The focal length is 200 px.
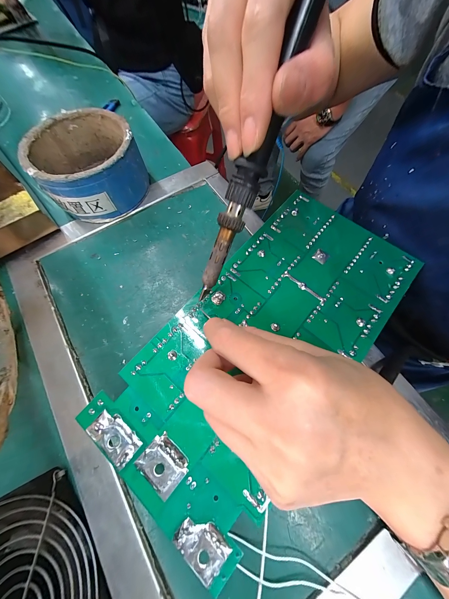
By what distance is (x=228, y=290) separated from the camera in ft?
0.595

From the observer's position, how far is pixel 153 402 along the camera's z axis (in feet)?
0.499

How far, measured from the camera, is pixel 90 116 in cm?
25.1

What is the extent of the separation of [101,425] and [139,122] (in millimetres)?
426

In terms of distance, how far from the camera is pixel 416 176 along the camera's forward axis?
0.562 ft

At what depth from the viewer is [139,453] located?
0.461ft

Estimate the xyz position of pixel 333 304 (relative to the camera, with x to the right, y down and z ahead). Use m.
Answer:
(0.094, 0.004, 0.175)

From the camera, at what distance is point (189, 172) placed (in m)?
0.294

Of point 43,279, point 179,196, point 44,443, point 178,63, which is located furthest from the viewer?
point 178,63

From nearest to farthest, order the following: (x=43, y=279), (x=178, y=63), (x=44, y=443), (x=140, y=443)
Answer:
(x=140, y=443)
(x=44, y=443)
(x=43, y=279)
(x=178, y=63)

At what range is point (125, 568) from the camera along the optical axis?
15.2cm

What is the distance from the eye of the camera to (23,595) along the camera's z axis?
111 millimetres

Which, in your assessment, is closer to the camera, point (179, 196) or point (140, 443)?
point (140, 443)

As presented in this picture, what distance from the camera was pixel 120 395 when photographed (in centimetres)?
15.4

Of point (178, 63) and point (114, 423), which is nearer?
point (114, 423)

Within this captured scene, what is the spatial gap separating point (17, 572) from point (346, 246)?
0.320 metres

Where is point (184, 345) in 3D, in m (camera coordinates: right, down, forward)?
(-0.033, 0.038, 0.166)

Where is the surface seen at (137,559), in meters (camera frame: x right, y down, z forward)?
(-0.066, 0.196, 0.153)

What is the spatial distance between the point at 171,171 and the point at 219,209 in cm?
9.7

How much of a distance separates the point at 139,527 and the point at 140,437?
8.5 cm

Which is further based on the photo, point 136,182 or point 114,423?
point 136,182

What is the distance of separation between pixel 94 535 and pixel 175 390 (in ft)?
0.436

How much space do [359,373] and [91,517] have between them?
230 mm
